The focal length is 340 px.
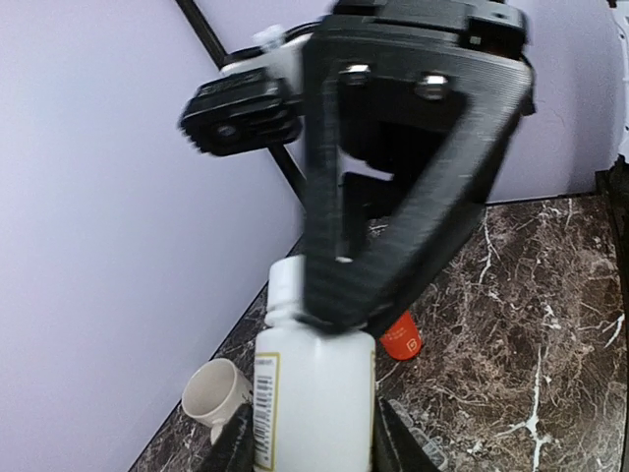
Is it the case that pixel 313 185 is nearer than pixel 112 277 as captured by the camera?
Yes

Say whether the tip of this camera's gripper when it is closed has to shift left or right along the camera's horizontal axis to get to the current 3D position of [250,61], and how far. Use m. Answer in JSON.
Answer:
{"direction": "left", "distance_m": 0.028}

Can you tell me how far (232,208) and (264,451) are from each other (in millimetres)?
731

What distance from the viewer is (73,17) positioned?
475 mm

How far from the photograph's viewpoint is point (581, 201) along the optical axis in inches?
18.12

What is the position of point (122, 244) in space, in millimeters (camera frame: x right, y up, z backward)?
(-349, -13, -576)

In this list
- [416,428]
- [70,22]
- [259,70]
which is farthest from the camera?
[70,22]

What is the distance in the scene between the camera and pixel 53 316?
0.463 m

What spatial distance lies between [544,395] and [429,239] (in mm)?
371

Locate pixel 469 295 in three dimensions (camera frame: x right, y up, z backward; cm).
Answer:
(24.7, -8.8, -46.6)

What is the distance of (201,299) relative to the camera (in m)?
0.694

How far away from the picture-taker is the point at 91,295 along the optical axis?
1.711 ft

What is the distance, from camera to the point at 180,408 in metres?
0.576

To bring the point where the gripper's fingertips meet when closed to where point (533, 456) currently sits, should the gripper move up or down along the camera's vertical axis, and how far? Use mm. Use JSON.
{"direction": "down", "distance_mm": 173}

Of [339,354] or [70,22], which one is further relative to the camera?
[70,22]

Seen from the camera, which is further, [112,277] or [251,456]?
[112,277]

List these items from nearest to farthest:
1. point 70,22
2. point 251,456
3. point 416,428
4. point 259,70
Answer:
point 251,456, point 259,70, point 416,428, point 70,22

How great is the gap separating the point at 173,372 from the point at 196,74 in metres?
0.676

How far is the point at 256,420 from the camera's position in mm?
76

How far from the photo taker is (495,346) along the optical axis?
37.6 cm

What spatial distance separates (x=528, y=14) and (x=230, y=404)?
2.385 ft

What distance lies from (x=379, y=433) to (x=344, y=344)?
0.027m

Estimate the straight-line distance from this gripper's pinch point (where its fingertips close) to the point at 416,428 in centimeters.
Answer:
33.7

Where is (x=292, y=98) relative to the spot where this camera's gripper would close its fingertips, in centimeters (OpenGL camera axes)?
(-0.8, 11.4, -4.5)

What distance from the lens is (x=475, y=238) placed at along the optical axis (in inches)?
21.74

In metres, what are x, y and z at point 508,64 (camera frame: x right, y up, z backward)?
(0.051, 0.043, -0.066)
